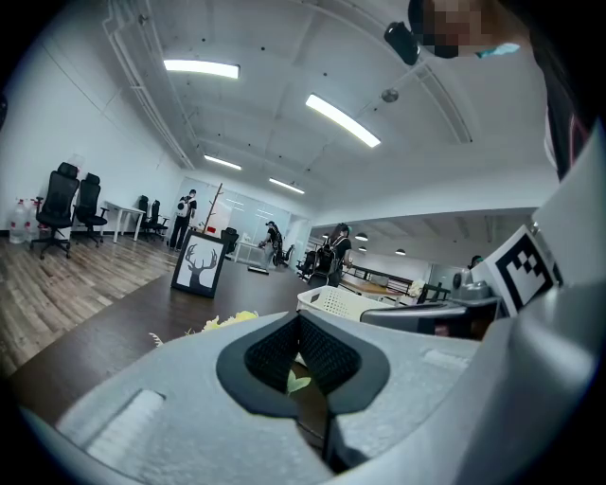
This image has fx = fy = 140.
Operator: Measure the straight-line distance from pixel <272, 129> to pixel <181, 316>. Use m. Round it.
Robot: approx 4.21 m
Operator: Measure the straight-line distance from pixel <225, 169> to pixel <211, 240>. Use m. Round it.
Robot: approx 5.54 m
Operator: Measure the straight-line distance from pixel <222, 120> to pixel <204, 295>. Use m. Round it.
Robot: approx 4.65 m
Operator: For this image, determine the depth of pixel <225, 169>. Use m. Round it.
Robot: 4.68 m from the camera.
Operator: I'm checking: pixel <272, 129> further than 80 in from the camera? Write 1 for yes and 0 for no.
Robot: 1
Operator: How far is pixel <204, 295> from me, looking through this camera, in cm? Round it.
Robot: I'd estimate 41 cm.
